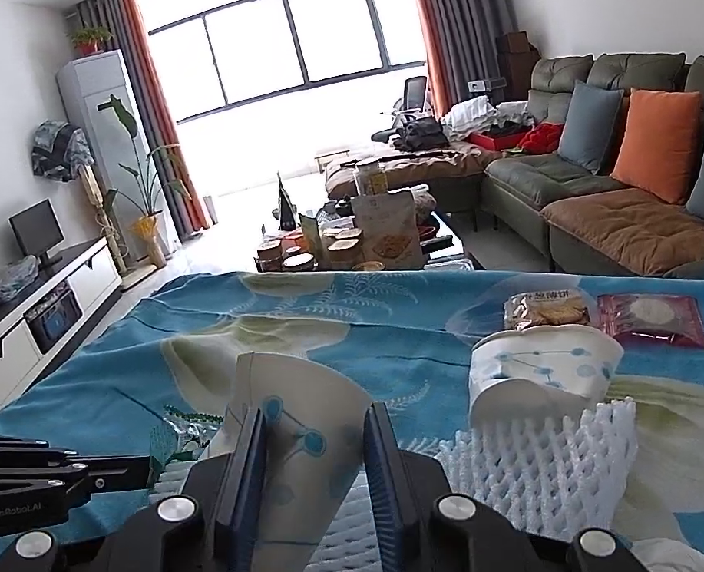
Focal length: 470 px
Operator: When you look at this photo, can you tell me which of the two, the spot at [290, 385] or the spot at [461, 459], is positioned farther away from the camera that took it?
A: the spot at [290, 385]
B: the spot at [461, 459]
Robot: B: the spot at [461, 459]
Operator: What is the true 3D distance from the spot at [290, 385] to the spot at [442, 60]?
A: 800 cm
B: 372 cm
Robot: B: 372 cm
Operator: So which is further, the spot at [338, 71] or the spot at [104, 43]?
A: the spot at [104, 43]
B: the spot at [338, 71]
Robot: B: the spot at [338, 71]
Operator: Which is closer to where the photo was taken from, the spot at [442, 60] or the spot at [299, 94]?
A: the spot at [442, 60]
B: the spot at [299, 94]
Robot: A: the spot at [442, 60]
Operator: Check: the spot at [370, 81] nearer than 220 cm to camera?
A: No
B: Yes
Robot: A: No
